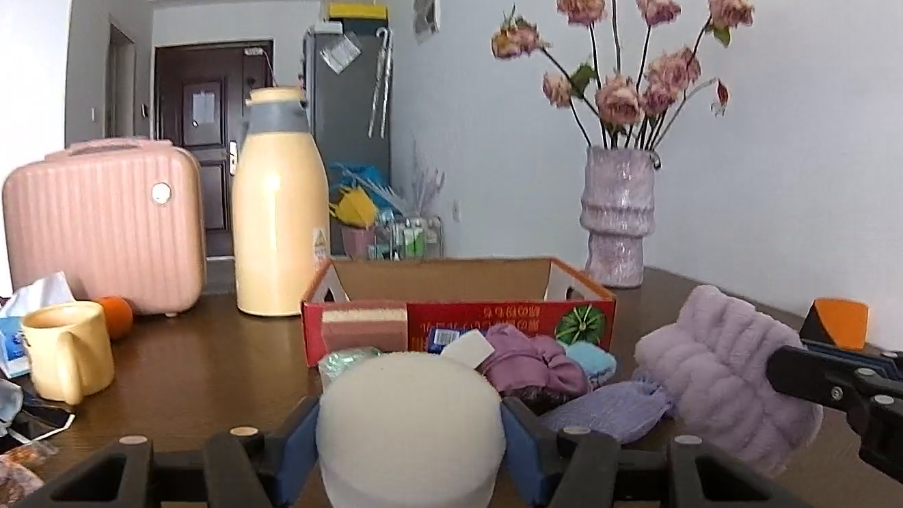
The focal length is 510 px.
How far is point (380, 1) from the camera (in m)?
3.379
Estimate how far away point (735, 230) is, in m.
0.803
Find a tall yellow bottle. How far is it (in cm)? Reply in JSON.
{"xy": [281, 184], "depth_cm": 65.6}
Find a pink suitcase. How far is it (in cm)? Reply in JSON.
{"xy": [106, 212], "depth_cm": 59.6}
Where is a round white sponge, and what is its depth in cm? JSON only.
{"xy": [410, 431], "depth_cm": 12.3}
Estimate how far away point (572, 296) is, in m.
0.658
